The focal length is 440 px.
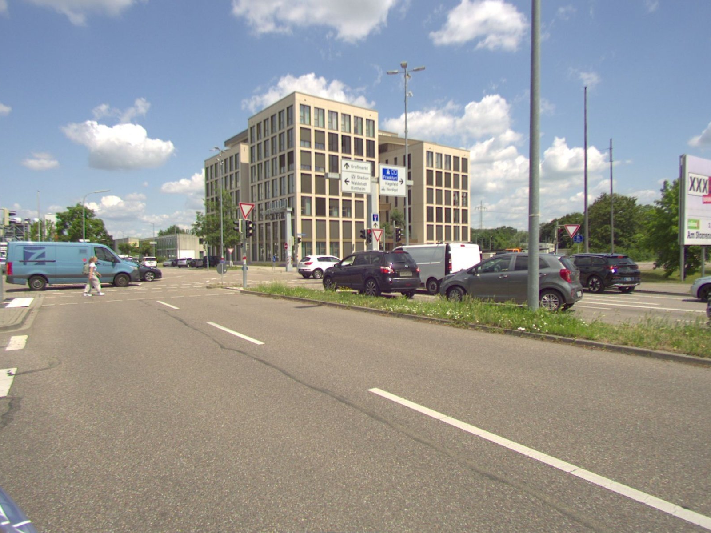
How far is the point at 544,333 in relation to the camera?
7.17 m

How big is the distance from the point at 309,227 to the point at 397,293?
57.2 meters

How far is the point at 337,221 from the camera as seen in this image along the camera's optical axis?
73963 mm

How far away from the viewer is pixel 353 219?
76.3 metres

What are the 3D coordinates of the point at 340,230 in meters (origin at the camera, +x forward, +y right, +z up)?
(74.38, -2.62, 5.90)

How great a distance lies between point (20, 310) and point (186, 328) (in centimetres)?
755

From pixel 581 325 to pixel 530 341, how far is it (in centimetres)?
95

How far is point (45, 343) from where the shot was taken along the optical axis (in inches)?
306

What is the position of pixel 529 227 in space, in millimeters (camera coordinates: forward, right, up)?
(8144, 3140, 689)

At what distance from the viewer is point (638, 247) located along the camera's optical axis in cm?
3969

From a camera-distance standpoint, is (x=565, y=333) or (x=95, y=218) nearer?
(x=565, y=333)

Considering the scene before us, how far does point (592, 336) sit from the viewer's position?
668 cm

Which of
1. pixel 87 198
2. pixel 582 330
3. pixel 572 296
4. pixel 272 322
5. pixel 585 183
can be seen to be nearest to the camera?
pixel 582 330

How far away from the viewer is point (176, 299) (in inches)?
684

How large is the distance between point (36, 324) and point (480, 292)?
430 inches

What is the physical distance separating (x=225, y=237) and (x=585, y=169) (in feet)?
155

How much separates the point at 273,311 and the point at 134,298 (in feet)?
29.9

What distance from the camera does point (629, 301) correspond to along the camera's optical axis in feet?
53.1

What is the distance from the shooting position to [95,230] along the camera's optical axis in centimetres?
5206

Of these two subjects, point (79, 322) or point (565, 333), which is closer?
point (565, 333)

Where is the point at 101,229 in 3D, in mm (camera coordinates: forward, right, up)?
(52625, -30847, 4391)

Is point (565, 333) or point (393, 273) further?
point (393, 273)

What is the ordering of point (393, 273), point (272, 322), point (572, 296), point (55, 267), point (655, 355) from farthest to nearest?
1. point (55, 267)
2. point (393, 273)
3. point (572, 296)
4. point (272, 322)
5. point (655, 355)
